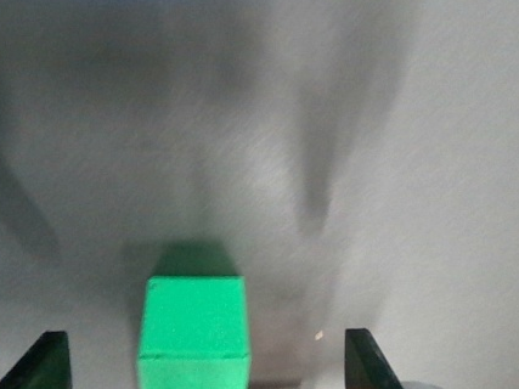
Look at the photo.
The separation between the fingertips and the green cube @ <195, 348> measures 2.2 centimeters.
